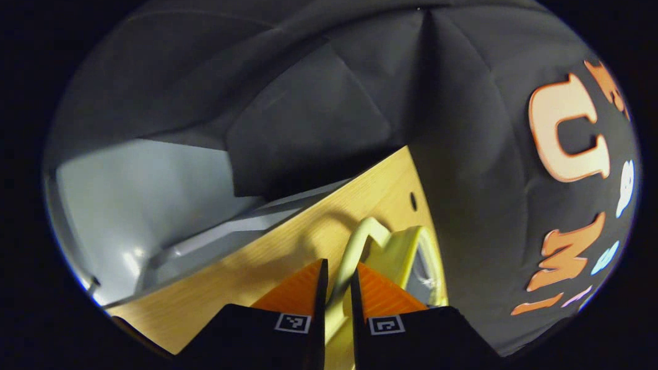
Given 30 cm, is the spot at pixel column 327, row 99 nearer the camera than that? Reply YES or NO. NO
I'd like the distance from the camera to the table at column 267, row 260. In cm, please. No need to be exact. around 13 cm
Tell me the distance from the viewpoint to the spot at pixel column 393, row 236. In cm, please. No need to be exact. around 21 cm
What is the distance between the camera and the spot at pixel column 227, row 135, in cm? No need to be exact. around 70 cm
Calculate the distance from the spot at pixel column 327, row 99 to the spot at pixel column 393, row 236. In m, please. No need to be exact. around 0.56 m
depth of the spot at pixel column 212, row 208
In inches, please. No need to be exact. around 25 in
